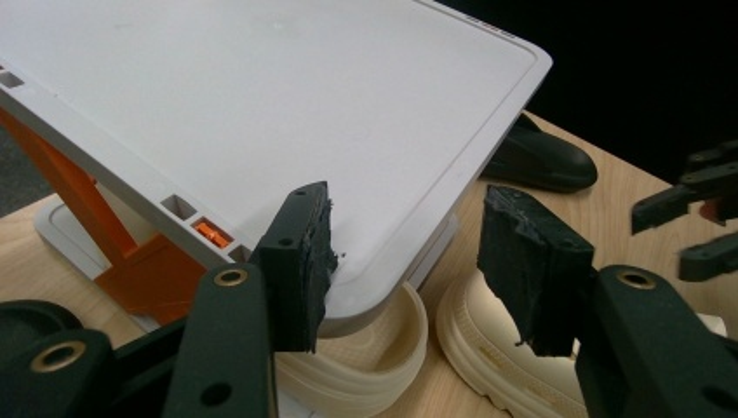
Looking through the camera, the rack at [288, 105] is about 16 centimetres away.
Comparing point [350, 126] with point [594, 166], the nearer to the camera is point [350, 126].
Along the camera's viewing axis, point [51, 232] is 27 centimetres out.
